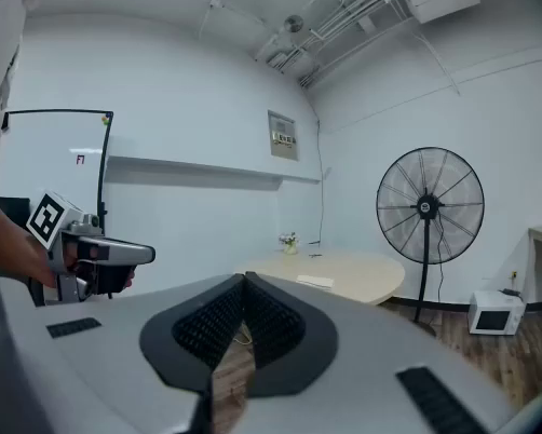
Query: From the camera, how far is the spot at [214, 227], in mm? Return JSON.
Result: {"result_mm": 1441}
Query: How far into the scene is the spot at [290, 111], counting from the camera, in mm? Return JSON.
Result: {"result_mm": 2006}
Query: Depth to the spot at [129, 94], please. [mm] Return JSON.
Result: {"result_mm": 778}
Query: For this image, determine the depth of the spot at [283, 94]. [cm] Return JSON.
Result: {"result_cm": 194.3}
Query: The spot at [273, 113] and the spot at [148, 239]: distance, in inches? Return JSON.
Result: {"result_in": 76.3}
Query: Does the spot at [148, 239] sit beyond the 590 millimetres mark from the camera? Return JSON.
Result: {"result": true}
